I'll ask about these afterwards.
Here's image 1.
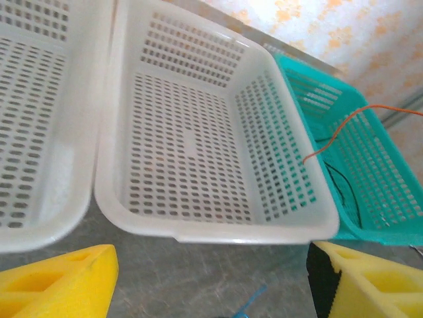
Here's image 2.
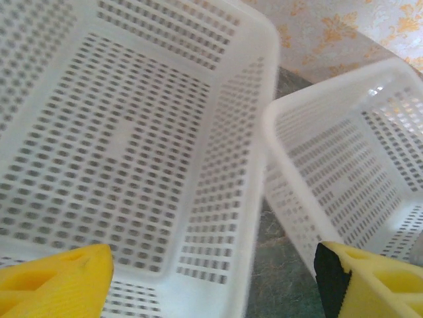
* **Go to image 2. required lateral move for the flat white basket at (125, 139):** left
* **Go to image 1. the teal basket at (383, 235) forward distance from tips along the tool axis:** 7.0 inches
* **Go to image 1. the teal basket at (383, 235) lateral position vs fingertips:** right by 8.3 inches
